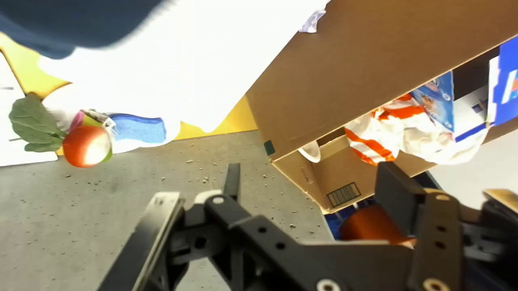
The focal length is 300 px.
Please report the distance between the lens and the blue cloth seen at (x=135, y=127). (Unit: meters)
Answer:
0.657 meters
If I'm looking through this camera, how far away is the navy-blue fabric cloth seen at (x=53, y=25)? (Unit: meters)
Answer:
0.187 meters
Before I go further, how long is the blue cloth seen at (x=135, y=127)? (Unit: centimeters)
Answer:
10.7 centimeters
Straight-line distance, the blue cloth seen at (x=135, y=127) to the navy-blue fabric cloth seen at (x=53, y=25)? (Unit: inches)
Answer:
19.4 inches
